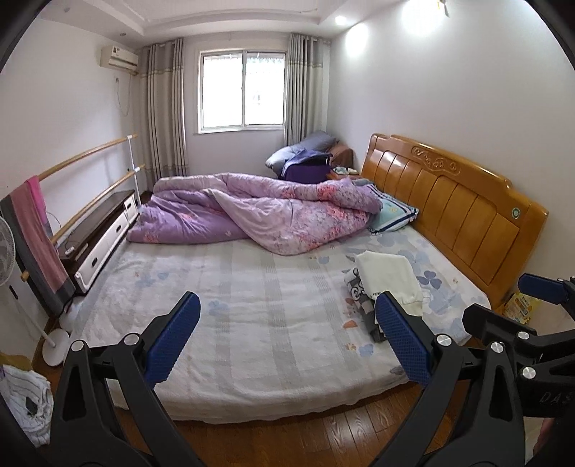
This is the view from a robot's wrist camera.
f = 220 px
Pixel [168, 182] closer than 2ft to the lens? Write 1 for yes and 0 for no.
0
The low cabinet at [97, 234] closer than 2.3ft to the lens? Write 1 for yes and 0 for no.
0
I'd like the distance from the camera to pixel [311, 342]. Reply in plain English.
Maybe 2.3ft.
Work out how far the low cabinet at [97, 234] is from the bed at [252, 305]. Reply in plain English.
Best guess: 5.9ft.
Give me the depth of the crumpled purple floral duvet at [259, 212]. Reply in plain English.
4.1ft or so.
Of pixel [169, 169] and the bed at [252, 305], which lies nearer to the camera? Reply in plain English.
Going with the bed at [252, 305].
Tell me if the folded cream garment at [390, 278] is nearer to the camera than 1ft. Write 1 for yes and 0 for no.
0
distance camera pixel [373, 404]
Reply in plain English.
Its depth is about 2.7ft.
